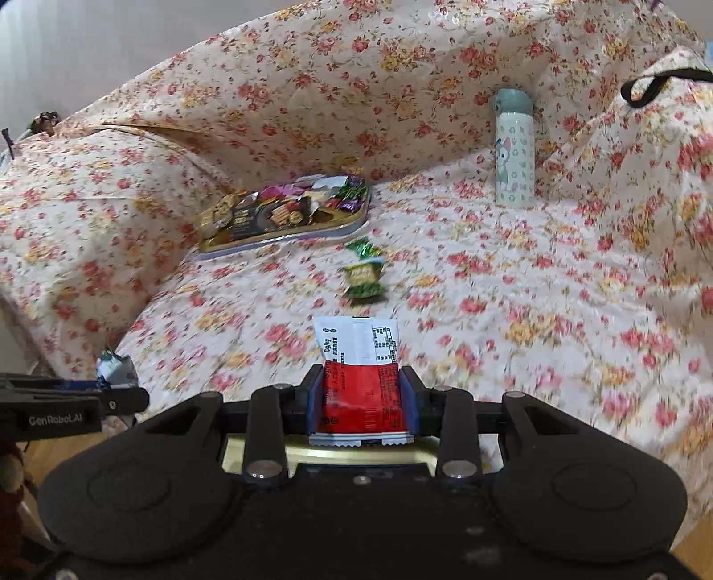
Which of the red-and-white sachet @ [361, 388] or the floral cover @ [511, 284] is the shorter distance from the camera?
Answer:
the red-and-white sachet
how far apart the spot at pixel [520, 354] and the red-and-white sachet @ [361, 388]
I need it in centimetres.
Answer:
about 20.1 cm
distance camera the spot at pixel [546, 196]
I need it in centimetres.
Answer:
about 46.9 cm
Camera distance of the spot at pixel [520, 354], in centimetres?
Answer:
about 27.4 cm
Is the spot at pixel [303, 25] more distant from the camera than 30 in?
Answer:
no
